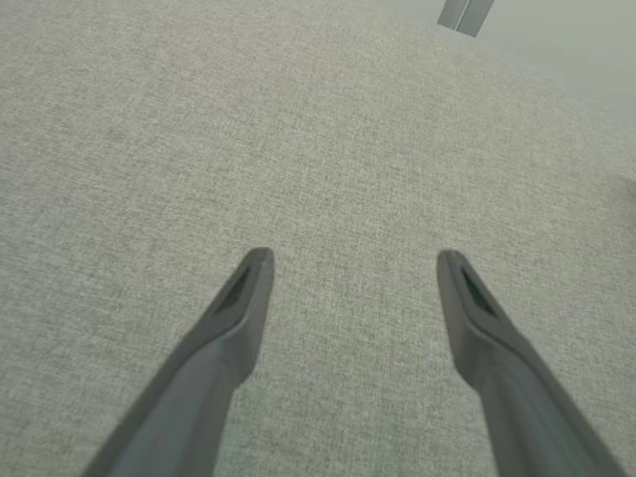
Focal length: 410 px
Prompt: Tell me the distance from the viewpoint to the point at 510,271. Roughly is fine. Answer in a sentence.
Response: Relative to the camera, the point at 510,271 sits at a depth of 7 inches.

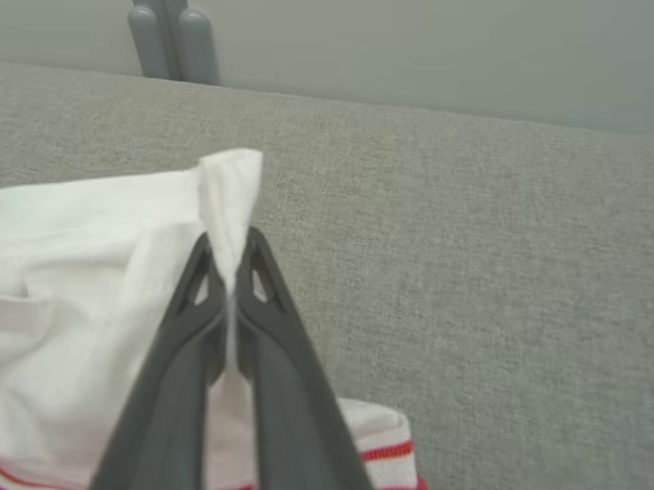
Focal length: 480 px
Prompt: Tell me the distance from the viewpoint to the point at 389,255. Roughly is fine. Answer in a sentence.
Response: Relative to the camera, the point at 389,255 sits at a depth of 9 inches.

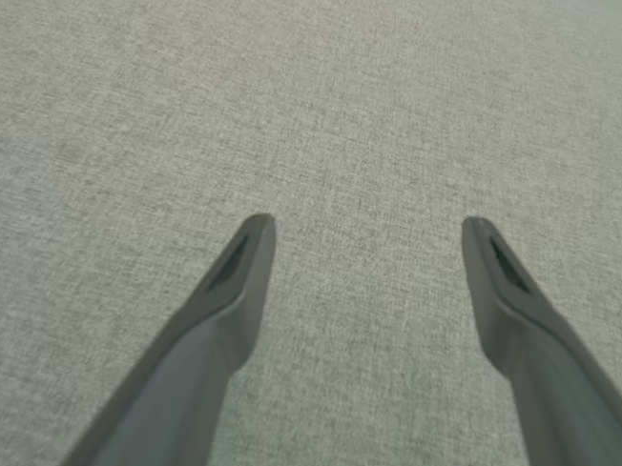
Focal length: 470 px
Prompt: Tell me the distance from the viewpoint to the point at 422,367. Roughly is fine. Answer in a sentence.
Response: Relative to the camera, the point at 422,367 sits at a depth of 5 inches.

